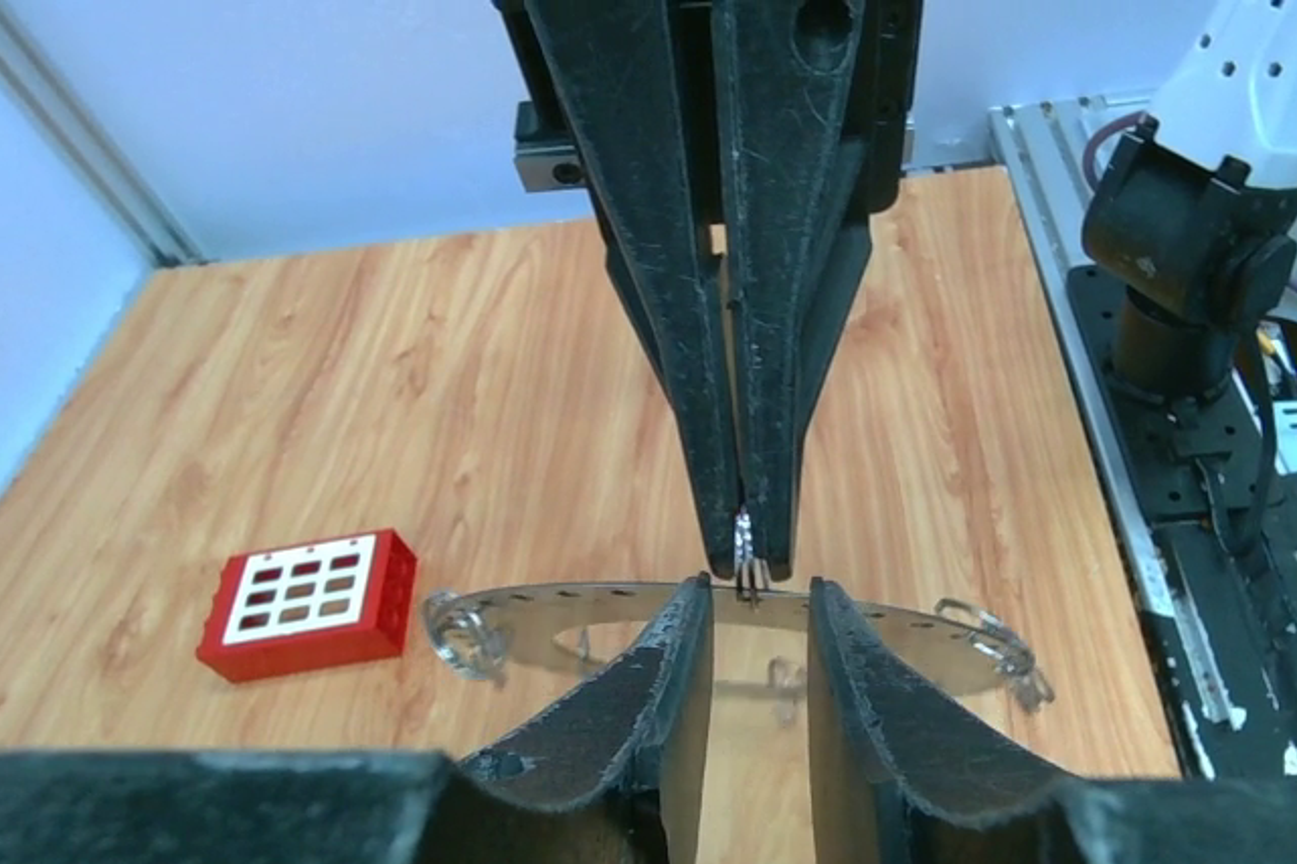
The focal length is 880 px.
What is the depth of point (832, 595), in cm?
13.5
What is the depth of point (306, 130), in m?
0.71
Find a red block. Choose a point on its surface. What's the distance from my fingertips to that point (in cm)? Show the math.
Where the fingertips would meet: pixel (760, 596), depth ≈ 14.9 cm
Red block: pixel (314, 597), depth ≈ 45.4 cm
Forward = object depth - fingertip depth = 45.4 - 14.9 = 30.5 cm
Right of the fingertips ≈ -23.5 cm
Down from the fingertips ≈ 3.7 cm
Straight-line distance = √(forward² + right² + down²) = √(30.5² + (-23.5)² + 3.7²) = 38.7 cm
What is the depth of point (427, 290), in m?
0.66
